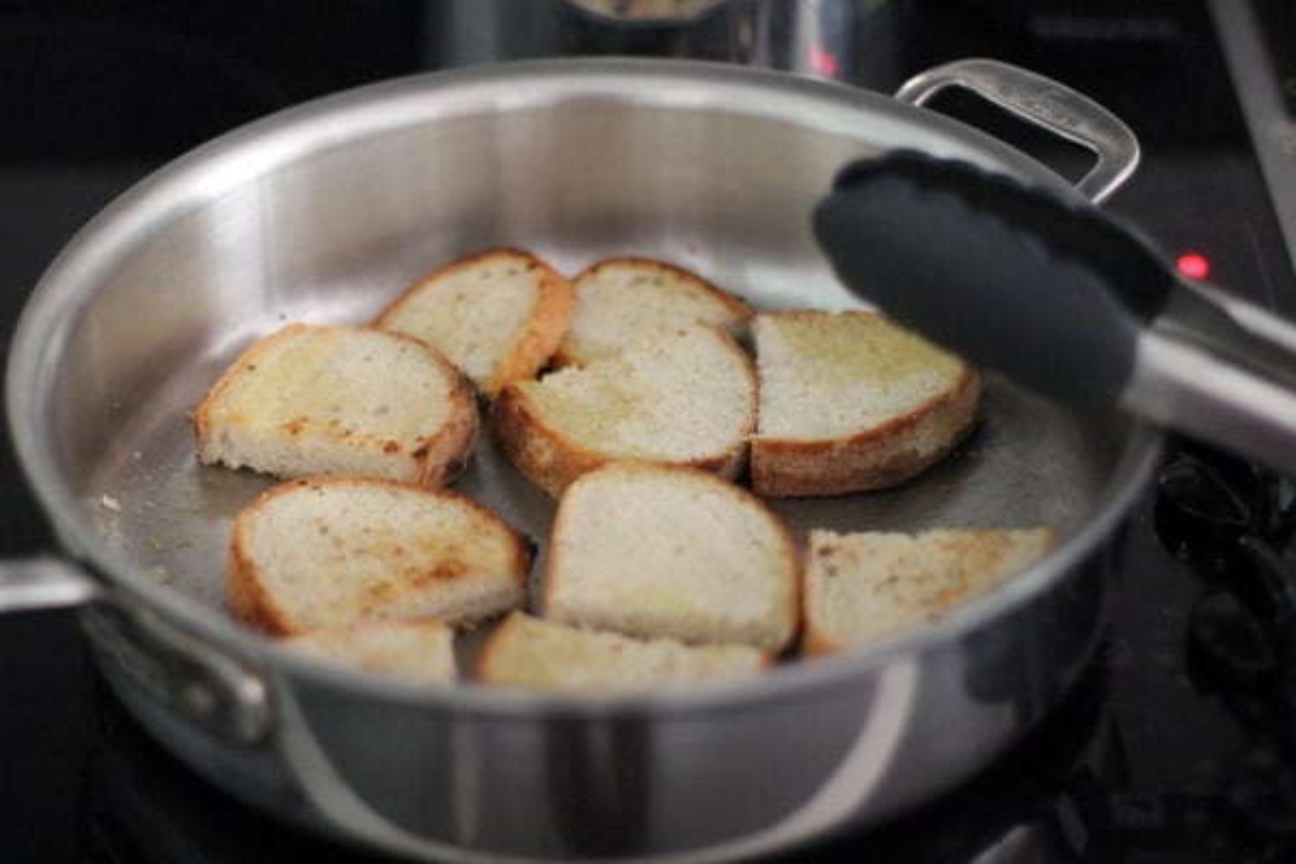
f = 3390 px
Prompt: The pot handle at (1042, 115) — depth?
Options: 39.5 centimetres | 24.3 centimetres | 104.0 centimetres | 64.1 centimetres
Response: 104.0 centimetres

